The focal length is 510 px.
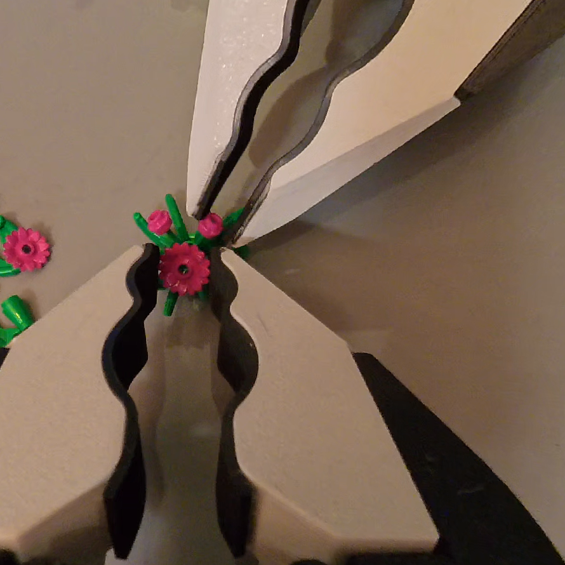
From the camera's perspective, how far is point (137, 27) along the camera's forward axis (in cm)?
20.2

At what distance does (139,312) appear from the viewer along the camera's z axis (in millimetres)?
101

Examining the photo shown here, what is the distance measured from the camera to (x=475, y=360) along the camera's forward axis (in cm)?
16.3

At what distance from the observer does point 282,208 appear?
13.8cm

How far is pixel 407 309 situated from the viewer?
0.17 m

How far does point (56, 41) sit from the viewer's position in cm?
19.8
